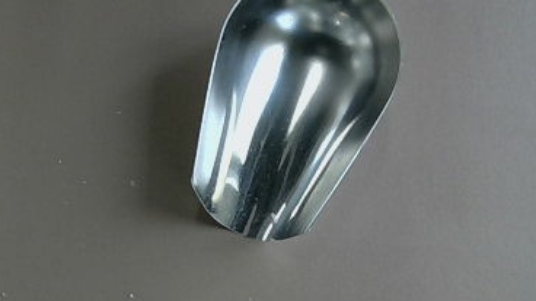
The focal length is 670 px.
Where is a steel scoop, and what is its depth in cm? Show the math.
Position in the image: (308, 53)
Edges: (225, 22), (398, 57)
Size in pixels = √((398 - 225)² + (57 - 22)²) = 177 px
Real size ≈ 9.4 cm
Distance = focal length · real size / size in pixels = 670 · 9.4 / 177 = 35.6 cm
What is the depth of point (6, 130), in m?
0.390
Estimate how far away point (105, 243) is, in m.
0.380
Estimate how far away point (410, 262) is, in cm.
38.0
